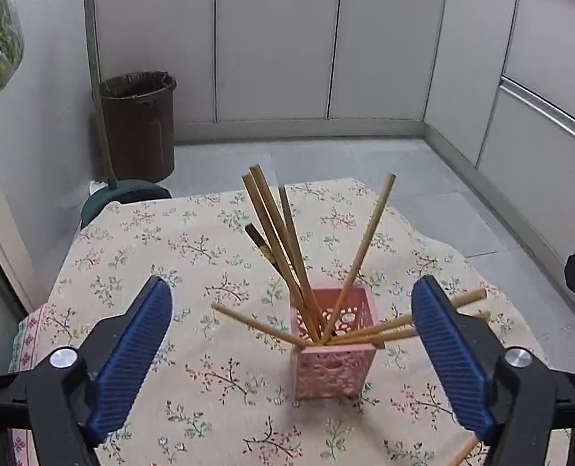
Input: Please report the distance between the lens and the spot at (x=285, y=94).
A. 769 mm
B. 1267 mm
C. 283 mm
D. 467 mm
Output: B
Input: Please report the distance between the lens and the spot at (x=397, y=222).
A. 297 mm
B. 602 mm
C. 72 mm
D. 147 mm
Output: B
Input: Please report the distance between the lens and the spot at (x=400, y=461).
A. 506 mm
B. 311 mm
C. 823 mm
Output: B
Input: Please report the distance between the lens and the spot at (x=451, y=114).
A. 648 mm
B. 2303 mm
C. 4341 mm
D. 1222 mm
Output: D
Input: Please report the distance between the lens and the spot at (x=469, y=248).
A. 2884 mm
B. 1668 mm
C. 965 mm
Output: C
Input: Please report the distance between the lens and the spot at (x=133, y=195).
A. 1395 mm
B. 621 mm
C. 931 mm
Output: C
